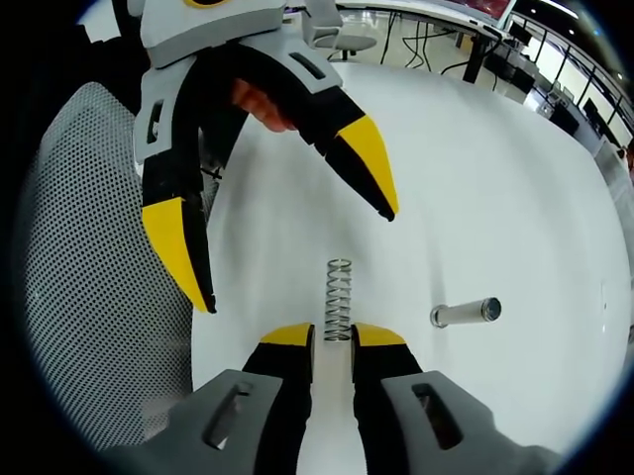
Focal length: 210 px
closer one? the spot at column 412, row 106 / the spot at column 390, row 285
The spot at column 390, row 285
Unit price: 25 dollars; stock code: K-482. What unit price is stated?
The stated unit price is 25 dollars.
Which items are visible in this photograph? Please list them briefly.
Two grippers, a spring, a metal cylinder, a white table, an office chair
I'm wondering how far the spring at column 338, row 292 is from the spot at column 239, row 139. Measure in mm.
196 mm
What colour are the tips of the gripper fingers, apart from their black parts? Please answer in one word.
Yellow
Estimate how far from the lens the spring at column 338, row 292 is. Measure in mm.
127 mm
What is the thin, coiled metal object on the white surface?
A spring
